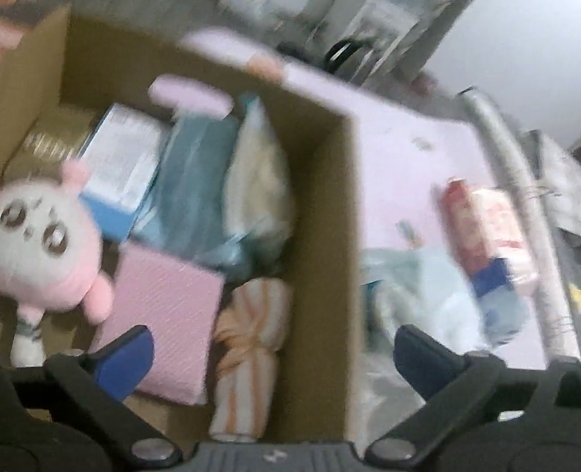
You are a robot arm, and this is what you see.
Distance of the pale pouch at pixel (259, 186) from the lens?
12.9 inches or so.

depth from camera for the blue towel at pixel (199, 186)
Around 12.8 inches.

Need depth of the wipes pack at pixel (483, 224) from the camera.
I'd say 20.8 inches.

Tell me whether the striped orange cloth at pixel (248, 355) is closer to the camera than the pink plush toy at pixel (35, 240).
No

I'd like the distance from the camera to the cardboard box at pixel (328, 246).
The cardboard box at pixel (328, 246) sits about 11.9 inches away.

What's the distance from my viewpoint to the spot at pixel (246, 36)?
About 57.3 inches.

